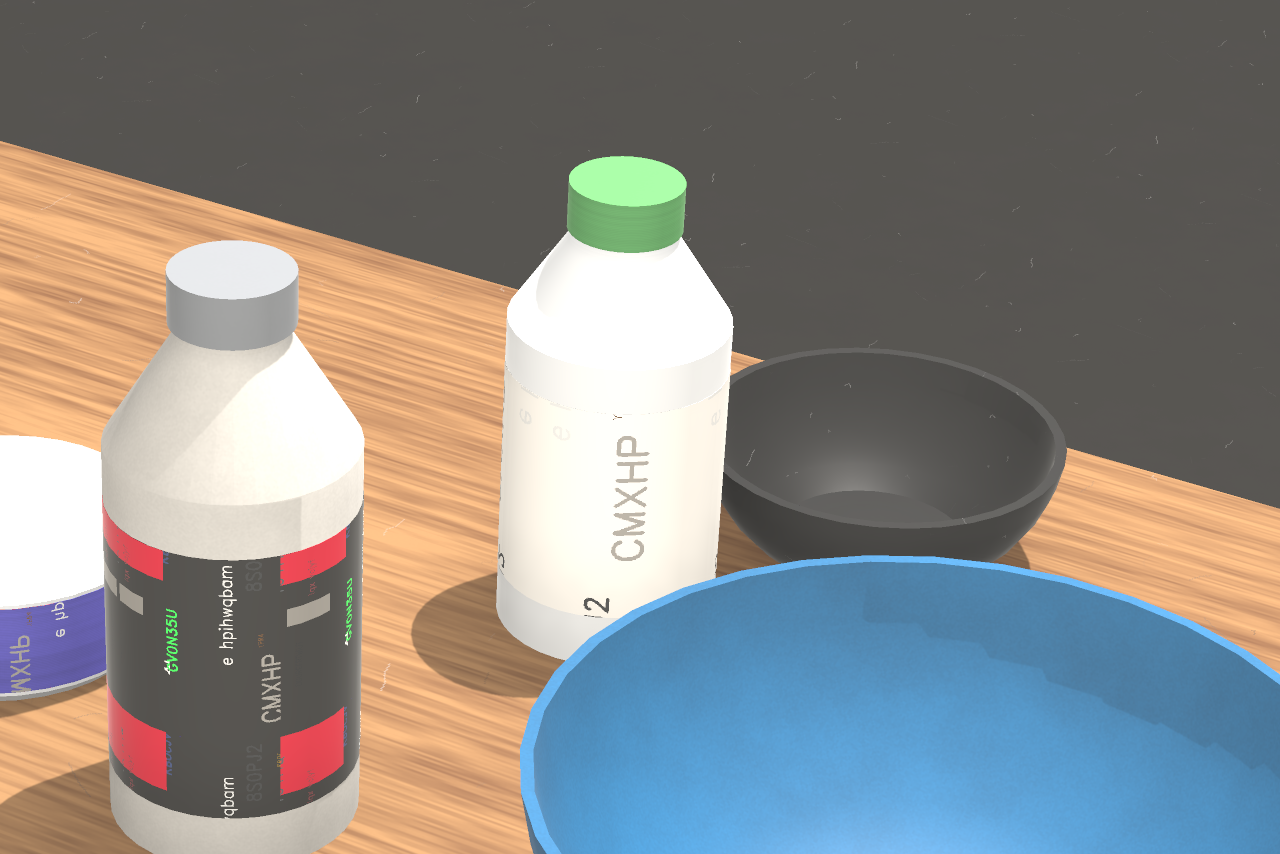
camera to the bowl at <885, 457> distance pls
Measure in cm. Number only.
Answer:
101.4
Give the depth of the bottle at <611, 413> relative to the camera. Measure in cm. Number only.
Answer:
89.3
Compute the depth of the point at <702, 255> in camera coordinates. Measure in cm. Number only.
Answer:
259.4
How much farther into the scene does the point at <57, 36> lie than the point at <307, 322>? Measure in cm. Number only.
Answer:
179.7
